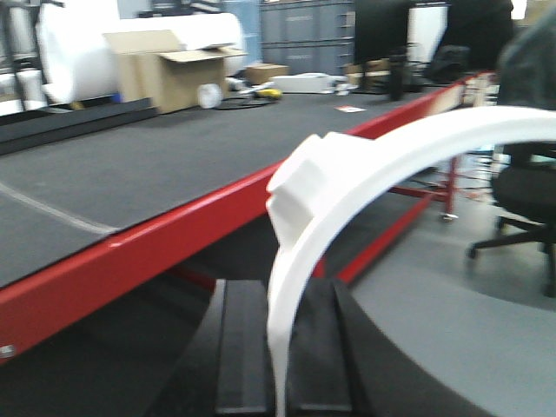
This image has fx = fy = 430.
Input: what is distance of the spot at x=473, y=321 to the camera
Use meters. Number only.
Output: 1.947
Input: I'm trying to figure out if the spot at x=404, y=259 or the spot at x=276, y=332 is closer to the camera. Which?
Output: spot at x=276, y=332
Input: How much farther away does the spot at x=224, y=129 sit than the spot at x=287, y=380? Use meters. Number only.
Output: 0.995
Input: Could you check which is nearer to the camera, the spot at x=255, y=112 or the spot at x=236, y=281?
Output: spot at x=236, y=281
